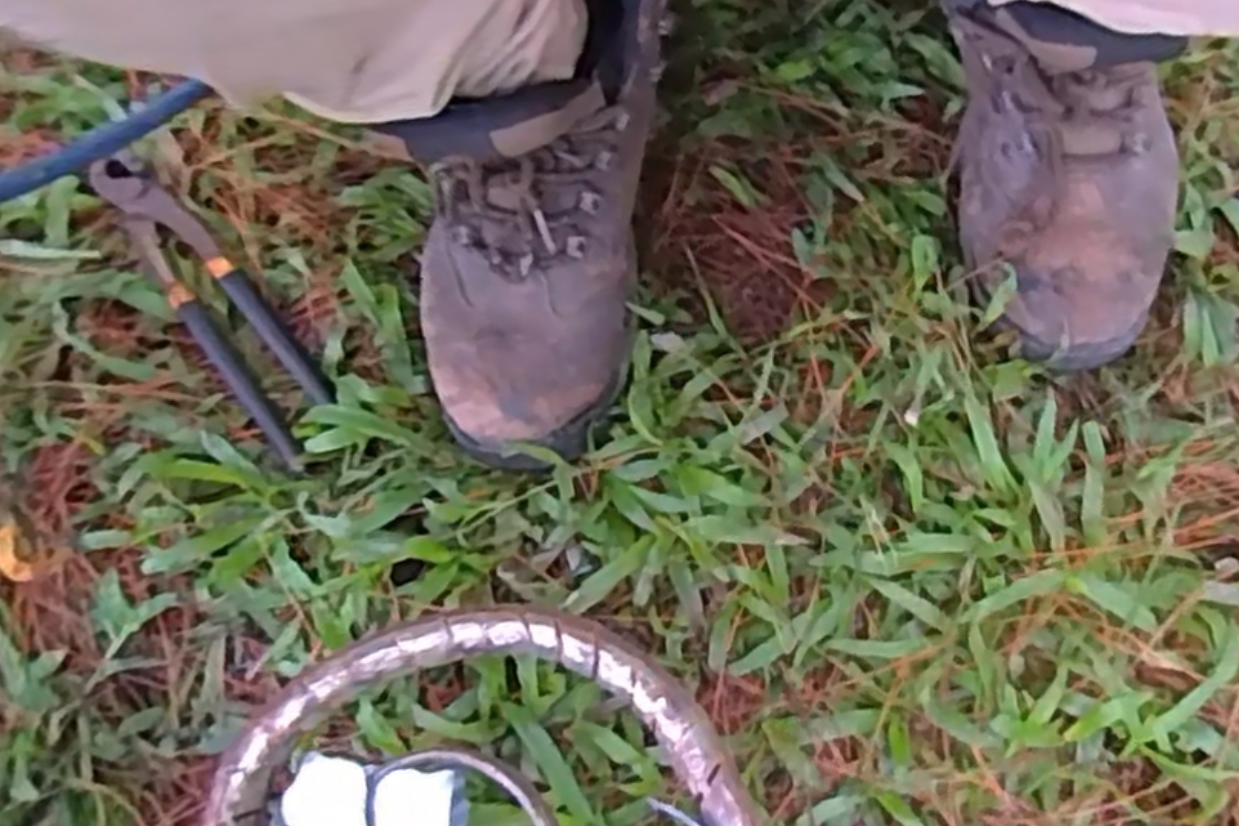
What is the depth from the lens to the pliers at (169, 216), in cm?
56.2
